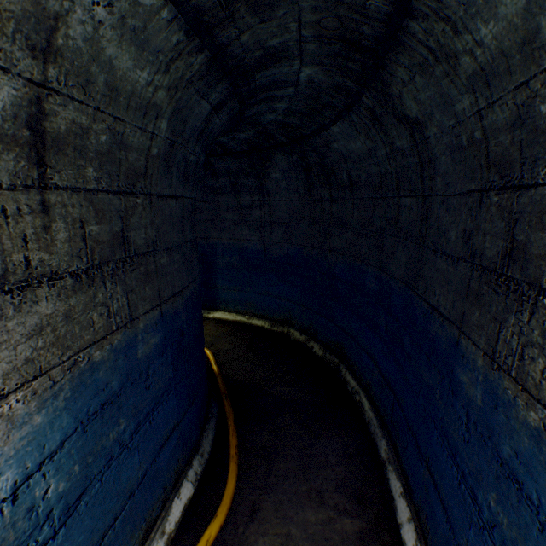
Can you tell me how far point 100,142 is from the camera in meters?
1.16

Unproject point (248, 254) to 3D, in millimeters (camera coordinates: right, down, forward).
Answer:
(-439, -331, 4934)

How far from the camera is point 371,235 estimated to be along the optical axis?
2812mm

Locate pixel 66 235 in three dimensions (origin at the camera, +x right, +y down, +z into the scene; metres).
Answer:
(-0.82, -0.15, 1.08)

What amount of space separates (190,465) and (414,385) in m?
1.87

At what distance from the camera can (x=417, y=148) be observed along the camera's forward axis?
1.76 metres

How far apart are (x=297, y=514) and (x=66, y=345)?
2.01m

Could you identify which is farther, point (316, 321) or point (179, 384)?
point (316, 321)

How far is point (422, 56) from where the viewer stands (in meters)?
1.23

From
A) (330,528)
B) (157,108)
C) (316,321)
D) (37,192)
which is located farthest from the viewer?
(316,321)

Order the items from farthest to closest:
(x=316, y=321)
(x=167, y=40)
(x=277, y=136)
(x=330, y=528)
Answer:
(x=316, y=321) > (x=277, y=136) > (x=330, y=528) > (x=167, y=40)

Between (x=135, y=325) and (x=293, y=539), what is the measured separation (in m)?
1.81

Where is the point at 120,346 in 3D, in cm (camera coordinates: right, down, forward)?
(-79, 38, 141)

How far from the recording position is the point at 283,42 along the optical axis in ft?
4.89

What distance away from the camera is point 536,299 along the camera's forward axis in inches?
35.3

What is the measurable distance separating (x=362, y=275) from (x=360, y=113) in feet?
5.28

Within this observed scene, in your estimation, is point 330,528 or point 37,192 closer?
point 37,192

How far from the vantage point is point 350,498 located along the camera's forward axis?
212 cm

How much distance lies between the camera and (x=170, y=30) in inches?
44.0

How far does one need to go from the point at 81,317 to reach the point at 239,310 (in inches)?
164

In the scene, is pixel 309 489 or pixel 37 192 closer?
pixel 37 192

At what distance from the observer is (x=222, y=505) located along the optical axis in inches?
78.9

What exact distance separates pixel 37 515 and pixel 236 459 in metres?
1.64
